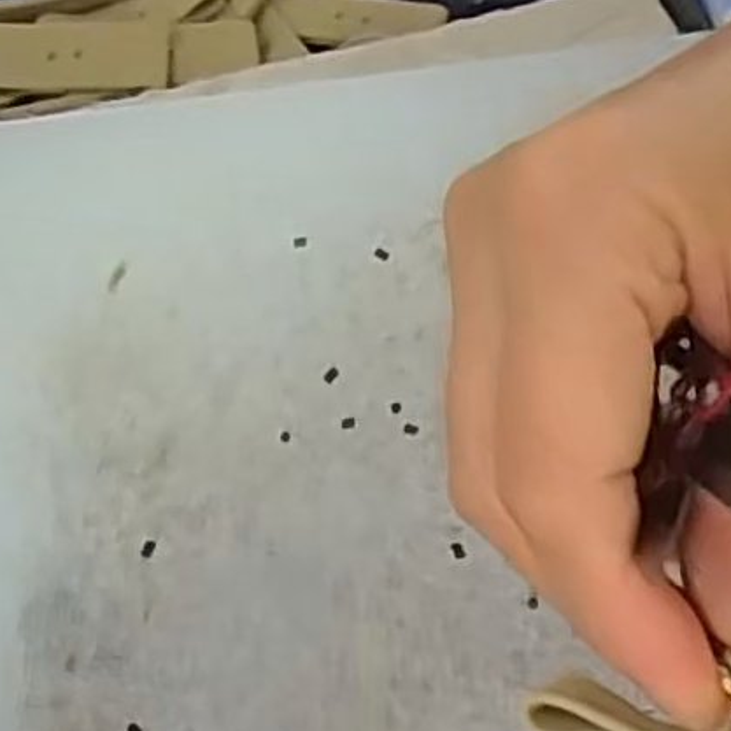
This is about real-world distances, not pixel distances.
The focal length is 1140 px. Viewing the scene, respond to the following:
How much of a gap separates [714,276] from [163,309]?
159 mm

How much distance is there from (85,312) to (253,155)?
65mm

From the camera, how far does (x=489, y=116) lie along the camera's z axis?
317 mm

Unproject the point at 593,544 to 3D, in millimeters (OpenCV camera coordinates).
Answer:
(29, 23, 148)

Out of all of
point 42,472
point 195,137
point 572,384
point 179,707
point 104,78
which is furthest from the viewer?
point 104,78

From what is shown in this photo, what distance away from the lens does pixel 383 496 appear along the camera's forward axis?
0.878 ft

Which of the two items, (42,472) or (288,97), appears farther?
(288,97)

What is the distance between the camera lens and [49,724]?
239 mm

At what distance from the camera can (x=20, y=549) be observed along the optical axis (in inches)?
10.10

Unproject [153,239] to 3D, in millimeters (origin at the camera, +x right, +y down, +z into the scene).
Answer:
(-55, -33, 294)

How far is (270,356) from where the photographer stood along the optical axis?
0.925ft

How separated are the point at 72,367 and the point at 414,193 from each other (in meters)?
0.100

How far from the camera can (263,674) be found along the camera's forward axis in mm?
246

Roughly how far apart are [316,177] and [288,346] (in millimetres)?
51

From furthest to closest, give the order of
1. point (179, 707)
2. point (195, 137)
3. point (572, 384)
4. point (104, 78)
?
point (104, 78), point (195, 137), point (179, 707), point (572, 384)

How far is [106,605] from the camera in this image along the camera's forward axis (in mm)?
252

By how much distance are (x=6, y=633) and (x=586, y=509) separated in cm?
15.4

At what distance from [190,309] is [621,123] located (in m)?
0.151

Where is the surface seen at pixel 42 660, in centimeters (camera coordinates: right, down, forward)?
(-7.2, 6.6, 24.5)

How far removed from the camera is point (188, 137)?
314mm

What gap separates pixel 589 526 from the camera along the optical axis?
14.8 centimetres

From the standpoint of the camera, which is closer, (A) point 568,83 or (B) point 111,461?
(B) point 111,461

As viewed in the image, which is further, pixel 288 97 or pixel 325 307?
pixel 288 97
